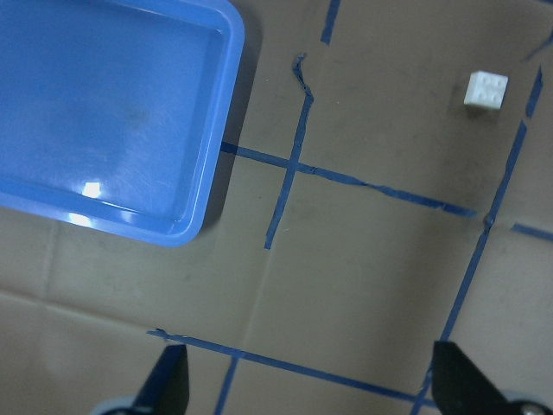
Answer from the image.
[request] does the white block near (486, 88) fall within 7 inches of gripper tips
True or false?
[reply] False.
